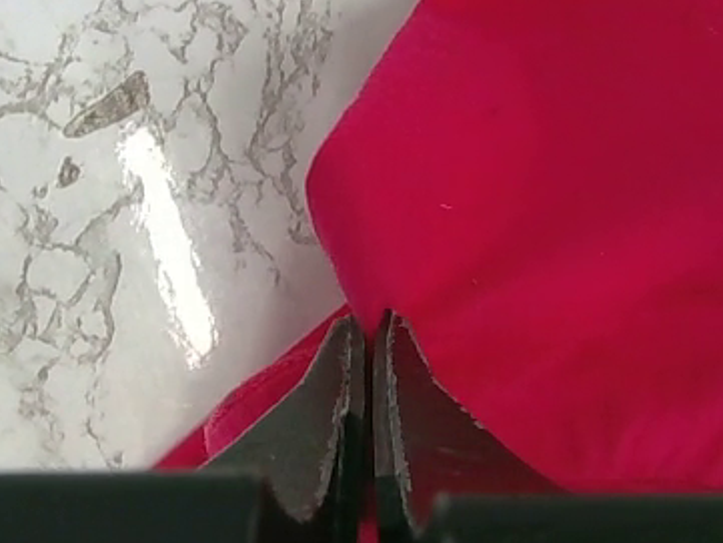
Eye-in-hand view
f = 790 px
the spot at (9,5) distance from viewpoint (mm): 198
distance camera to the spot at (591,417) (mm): 227
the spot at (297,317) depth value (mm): 225
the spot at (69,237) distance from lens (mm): 215
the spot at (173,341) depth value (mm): 225
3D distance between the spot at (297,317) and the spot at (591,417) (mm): 90
